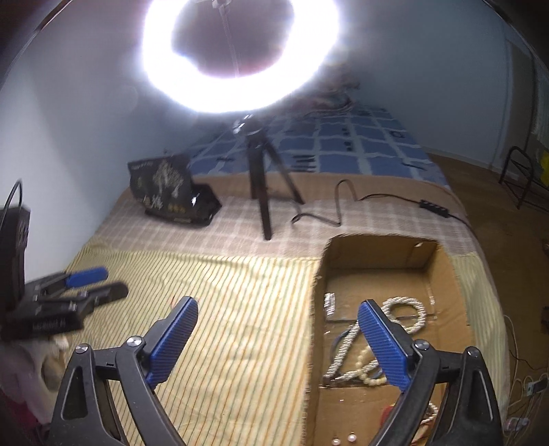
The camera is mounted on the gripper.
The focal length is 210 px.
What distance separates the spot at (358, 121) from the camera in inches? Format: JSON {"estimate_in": 32.8}
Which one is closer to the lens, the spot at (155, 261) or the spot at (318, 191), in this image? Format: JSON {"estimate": "spot at (155, 261)"}
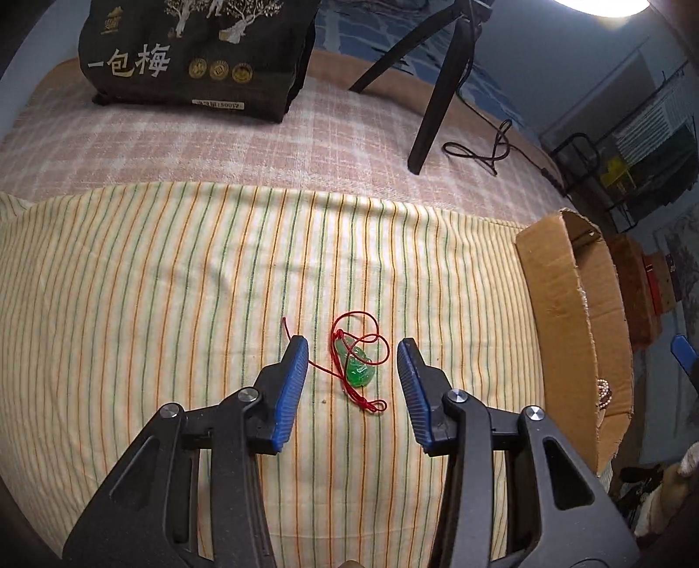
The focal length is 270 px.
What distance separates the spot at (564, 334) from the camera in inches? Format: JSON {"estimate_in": 6.7}
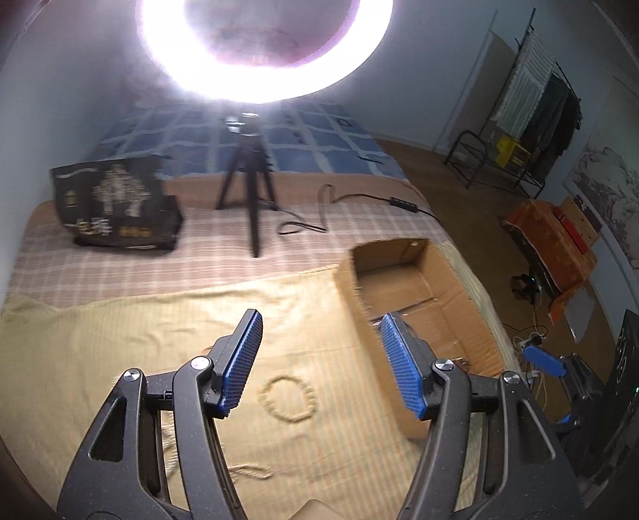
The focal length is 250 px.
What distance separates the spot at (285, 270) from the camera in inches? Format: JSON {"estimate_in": 14.0}
